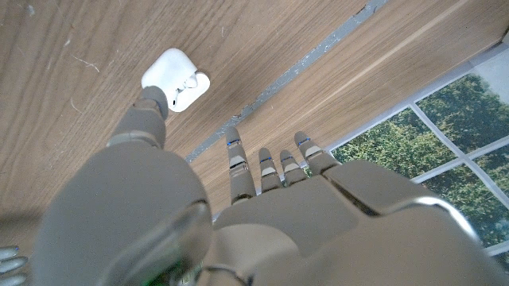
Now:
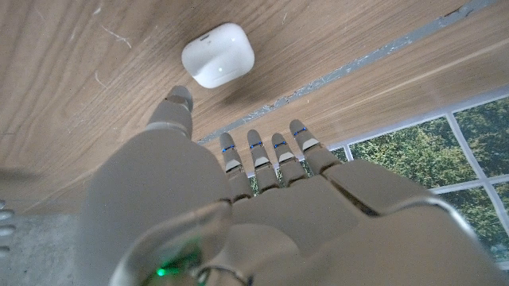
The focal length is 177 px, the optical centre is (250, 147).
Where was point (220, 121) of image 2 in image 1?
[195, 139]
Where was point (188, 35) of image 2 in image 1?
[145, 55]
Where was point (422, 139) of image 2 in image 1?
[396, 131]
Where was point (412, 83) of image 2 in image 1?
[361, 77]
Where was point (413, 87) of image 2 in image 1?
[365, 82]
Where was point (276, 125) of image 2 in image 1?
[252, 135]
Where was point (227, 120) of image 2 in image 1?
[202, 136]
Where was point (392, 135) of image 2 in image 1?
[368, 133]
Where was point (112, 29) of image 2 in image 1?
[81, 57]
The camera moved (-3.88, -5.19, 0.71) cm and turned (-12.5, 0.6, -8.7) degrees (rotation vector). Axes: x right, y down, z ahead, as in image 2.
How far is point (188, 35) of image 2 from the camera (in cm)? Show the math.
In image 1: (145, 55)
Lens distortion: small, but non-square pixels can throw off triangulation
Depth by eye ≈ 14.4 cm
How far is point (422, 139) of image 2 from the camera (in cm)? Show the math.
In image 1: (396, 131)
Lens distortion: small
Corrected for the turn = (396, 131) rotated by (12.5, -0.6, 8.7) degrees = (401, 114)
Shift in y = 114 − 139 = -25 px
Pixels from centre = 114 − 147 = -33 px
Depth = (focal length × move down − pixels from centre × move ahead) / shift = (177 × (-5.19) − (-33) × 0.71) / (-25) = (-918.63 − (-23.43)) / (-25) = -895.2 / (-25) = 35.8 cm
